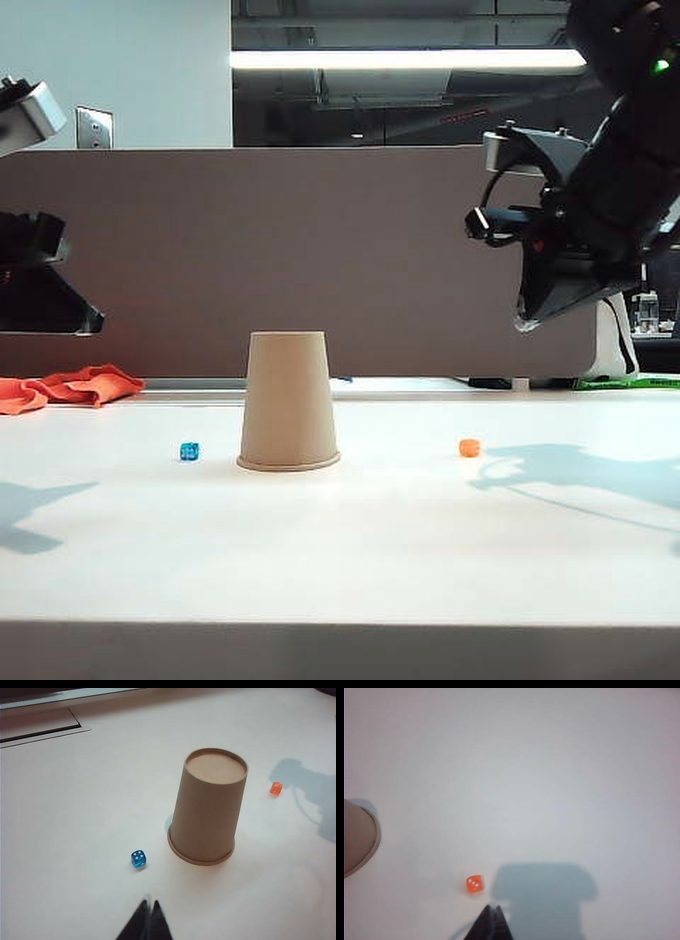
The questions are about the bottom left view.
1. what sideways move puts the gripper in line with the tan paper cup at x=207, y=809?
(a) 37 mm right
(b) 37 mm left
(a) 37 mm right
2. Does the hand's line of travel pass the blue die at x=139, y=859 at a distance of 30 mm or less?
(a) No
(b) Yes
(a) No
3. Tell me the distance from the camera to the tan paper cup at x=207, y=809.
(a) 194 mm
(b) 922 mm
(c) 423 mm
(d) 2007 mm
(a) 194 mm
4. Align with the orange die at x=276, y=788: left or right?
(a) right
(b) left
(a) right
